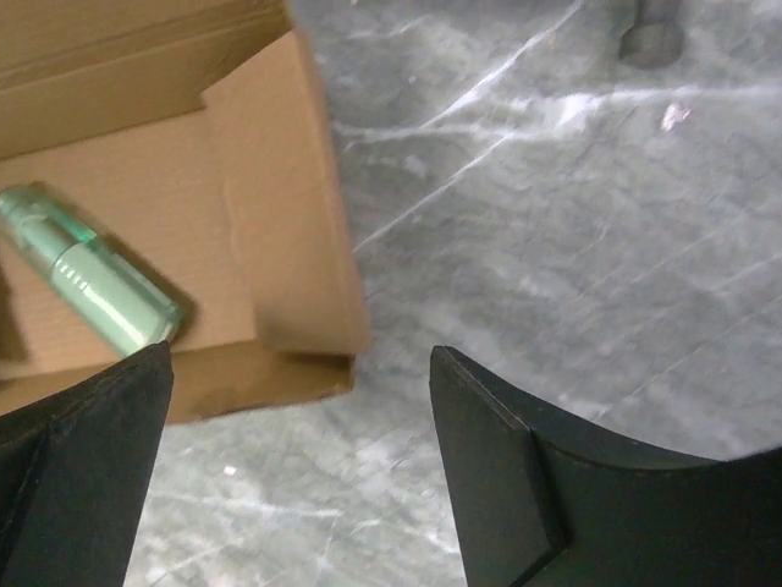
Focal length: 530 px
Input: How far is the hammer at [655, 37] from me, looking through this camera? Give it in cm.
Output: Depth: 16.0 centimeters.
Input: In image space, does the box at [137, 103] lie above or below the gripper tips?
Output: In the frame, the box at [137, 103] is above the gripper tips.
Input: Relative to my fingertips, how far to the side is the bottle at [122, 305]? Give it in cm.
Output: Should be 6.7 centimeters left.
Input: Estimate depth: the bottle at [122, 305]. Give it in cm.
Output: Around 19.3 centimeters.
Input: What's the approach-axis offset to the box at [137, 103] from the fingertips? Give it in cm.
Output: The box at [137, 103]: 8.3 centimeters.
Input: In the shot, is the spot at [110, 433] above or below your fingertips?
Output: The spot at [110, 433] appears below the fingertips in the shot.
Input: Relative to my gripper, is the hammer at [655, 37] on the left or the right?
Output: I'd say right.
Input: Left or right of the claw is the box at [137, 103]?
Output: Easy: left.
